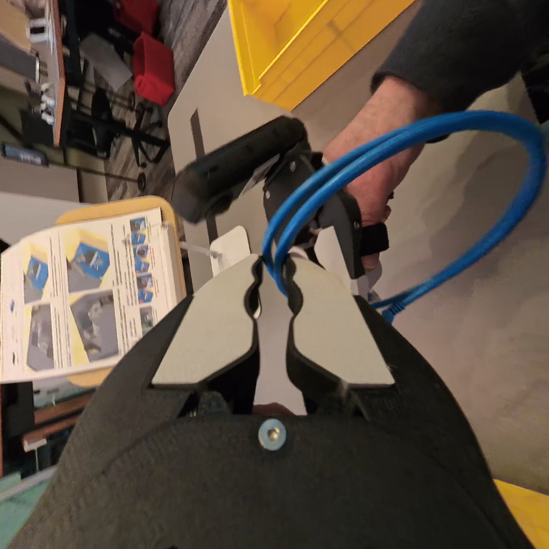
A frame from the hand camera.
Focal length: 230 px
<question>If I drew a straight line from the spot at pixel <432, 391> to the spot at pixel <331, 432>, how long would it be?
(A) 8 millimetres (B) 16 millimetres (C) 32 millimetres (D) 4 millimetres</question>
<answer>C</answer>
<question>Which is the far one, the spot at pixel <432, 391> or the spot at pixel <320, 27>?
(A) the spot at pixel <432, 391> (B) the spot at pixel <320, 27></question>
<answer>B</answer>
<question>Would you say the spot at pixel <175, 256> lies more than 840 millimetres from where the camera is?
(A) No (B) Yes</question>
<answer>A</answer>
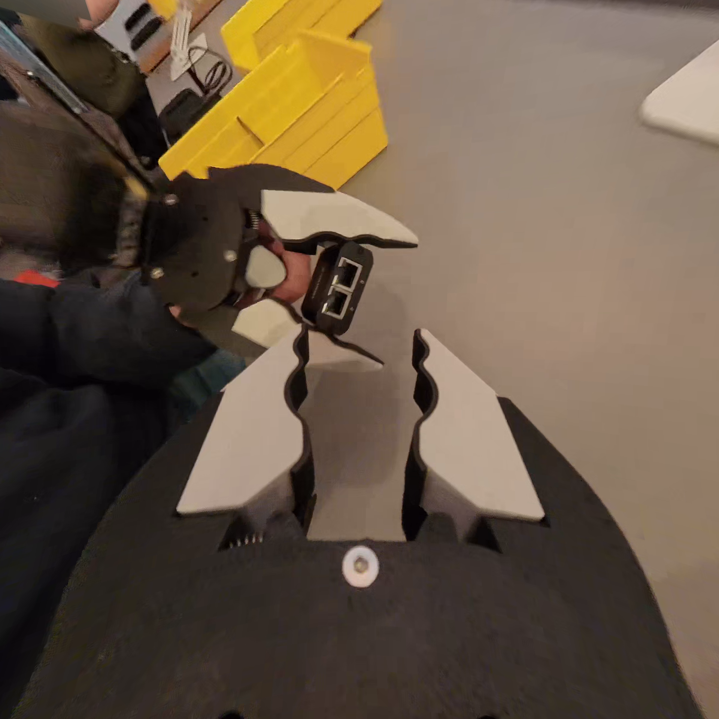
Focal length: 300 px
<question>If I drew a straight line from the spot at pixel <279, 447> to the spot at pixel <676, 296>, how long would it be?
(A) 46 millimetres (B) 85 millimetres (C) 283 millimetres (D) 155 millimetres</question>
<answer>C</answer>
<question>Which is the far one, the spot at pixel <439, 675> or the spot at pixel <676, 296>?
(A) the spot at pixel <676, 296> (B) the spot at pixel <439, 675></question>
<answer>A</answer>
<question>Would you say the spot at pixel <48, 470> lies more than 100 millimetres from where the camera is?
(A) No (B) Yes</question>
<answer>B</answer>
